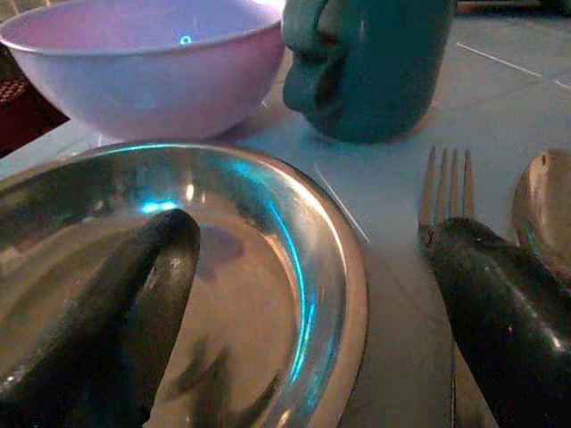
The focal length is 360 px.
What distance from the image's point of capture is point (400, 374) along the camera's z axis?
3.93 inches

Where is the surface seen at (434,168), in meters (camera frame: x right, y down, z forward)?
(0.074, -0.019, 0.175)

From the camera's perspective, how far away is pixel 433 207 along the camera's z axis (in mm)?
153

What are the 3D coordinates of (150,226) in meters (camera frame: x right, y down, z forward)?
(-0.031, 0.004, 0.085)

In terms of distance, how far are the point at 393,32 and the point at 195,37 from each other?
139 mm

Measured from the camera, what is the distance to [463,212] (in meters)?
0.149

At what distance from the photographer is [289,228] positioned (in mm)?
130

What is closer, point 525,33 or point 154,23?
point 154,23

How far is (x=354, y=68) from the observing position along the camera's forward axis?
158mm

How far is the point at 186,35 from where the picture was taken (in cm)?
23.5

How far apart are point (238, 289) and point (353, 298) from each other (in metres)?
0.049

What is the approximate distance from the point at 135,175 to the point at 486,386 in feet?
0.455

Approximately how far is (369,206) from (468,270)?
3.15 inches

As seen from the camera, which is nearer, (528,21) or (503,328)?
(503,328)

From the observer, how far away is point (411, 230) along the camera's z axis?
144 mm

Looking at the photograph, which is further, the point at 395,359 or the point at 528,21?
the point at 528,21

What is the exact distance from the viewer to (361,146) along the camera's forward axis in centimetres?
19.2

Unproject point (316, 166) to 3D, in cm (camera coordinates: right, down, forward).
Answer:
(1.7, -2.1, 18.2)

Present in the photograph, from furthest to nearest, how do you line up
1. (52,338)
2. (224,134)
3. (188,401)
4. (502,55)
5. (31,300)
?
1. (502,55)
2. (224,134)
3. (31,300)
4. (188,401)
5. (52,338)

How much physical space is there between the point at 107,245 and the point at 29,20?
12.8 cm

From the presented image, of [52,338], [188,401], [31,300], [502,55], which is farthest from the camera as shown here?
[502,55]

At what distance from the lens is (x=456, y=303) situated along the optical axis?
0.084 metres
